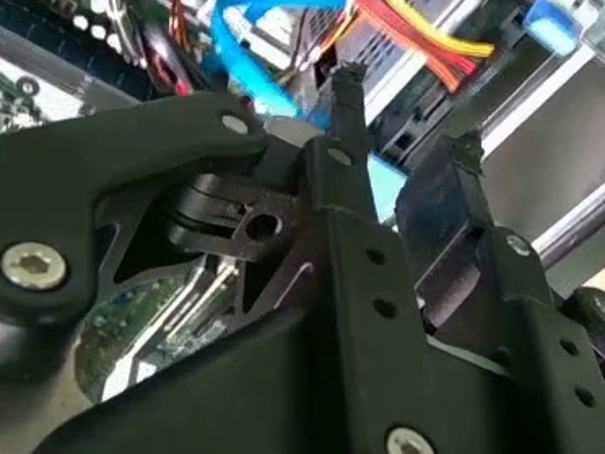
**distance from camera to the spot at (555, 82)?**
approximately 20.3 cm

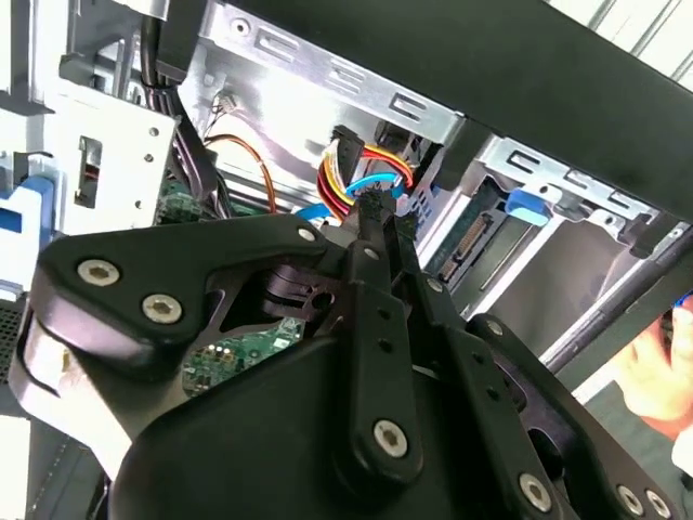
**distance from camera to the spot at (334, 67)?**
approximately 12.8 cm

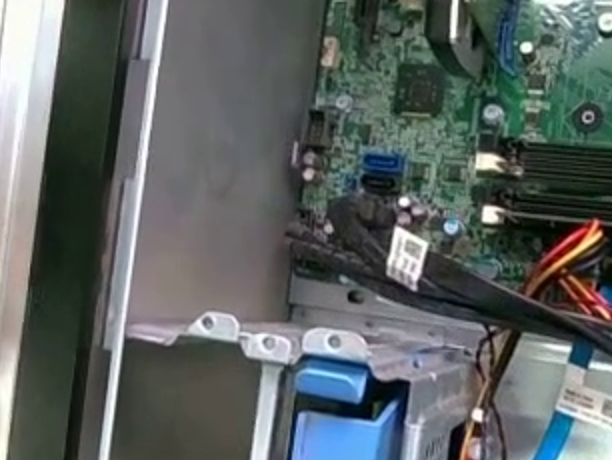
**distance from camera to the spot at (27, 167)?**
approximately 44.3 cm

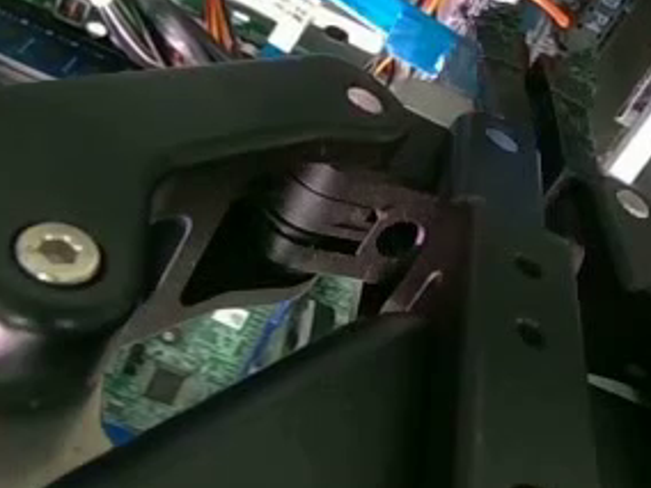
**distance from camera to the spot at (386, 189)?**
approximately 11.4 cm

